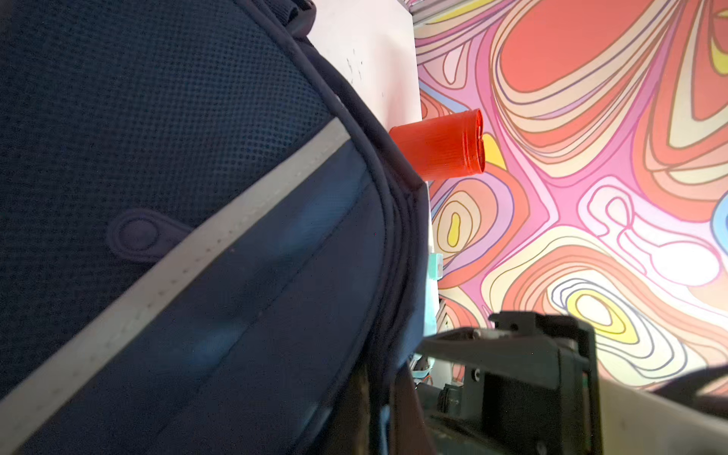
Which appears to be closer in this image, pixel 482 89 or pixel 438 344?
pixel 438 344

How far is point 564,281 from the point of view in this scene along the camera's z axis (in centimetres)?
61.0

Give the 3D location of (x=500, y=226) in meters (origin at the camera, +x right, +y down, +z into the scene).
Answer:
(0.346, 0.008, 0.657)

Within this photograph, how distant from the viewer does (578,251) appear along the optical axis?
582 millimetres

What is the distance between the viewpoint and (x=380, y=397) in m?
0.072

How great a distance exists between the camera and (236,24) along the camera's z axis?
9.2cm

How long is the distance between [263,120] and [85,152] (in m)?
0.047

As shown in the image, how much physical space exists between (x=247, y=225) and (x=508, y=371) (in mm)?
128

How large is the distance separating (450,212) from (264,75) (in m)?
0.681

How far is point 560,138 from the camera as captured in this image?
0.553 meters

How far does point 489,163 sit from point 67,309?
2.324 feet

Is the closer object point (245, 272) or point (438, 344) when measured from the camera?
point (245, 272)

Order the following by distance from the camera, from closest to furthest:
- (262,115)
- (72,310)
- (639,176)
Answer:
(72,310)
(262,115)
(639,176)

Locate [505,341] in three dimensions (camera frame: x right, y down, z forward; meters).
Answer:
(0.068, 0.054, 0.124)

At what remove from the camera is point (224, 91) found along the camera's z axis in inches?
3.39

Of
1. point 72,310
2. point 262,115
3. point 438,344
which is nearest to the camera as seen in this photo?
point 72,310

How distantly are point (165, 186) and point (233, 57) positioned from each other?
0.158 feet

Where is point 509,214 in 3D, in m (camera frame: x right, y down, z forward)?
(0.359, -0.021, 0.640)

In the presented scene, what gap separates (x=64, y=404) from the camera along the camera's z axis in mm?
64

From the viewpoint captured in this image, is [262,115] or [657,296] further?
[657,296]

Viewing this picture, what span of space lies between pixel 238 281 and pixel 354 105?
0.078m

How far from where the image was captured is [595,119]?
51.7 centimetres

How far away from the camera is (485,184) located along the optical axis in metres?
0.652
